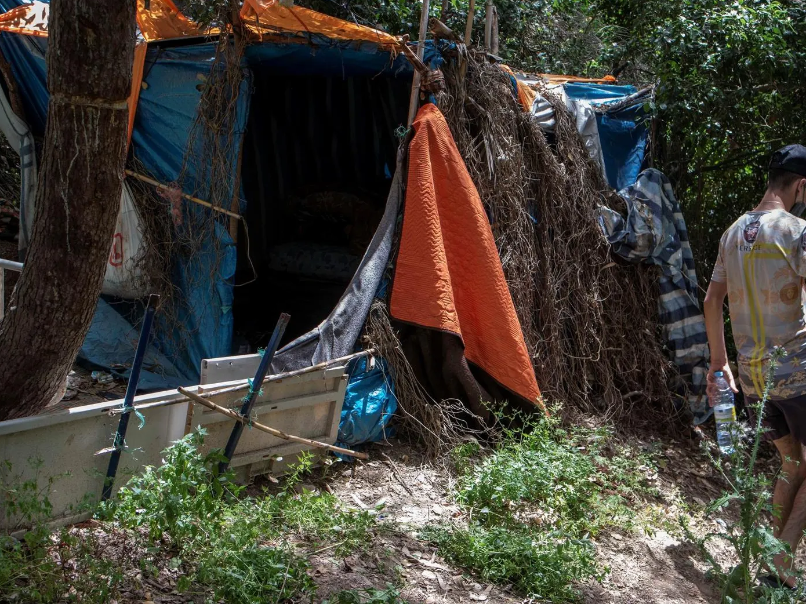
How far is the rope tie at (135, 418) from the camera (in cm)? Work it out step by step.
Endpoints: (112, 409), (144, 426)
Actual span ≈ 14.9 cm
Span in pixels = sqrt((144 - 112)^2 + (426 - 409)^2) = 36 px
Focal length ≈ 870 px
Depth = focal length * actual span / span in pixels = 870 * 14.9 / 36 = 360.1 cm
